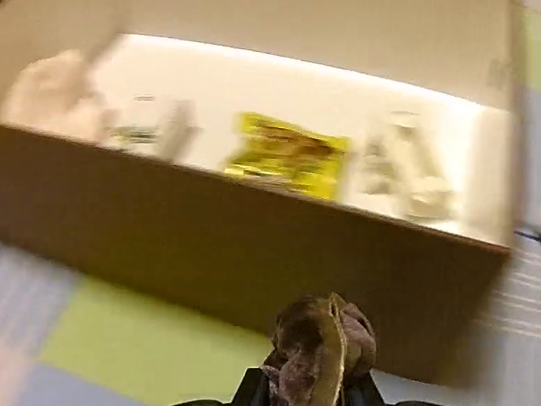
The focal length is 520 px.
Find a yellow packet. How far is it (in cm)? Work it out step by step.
Location: (289, 154)
Edges: (242, 144), (342, 170)
Size in pixels = sqrt((342 - 242)^2 + (170 - 144)^2) = 103 px
Real size: about 6.6 cm
Depth = focal length * real size / size in pixels = 520 * 6.6 / 103 = 33.3 cm
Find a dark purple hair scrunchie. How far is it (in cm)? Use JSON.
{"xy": [315, 363], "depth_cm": 13.0}
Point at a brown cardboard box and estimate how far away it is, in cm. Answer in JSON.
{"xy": [211, 230], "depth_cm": 20.8}
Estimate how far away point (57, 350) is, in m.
0.260
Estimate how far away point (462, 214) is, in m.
0.320
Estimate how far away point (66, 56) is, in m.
0.332
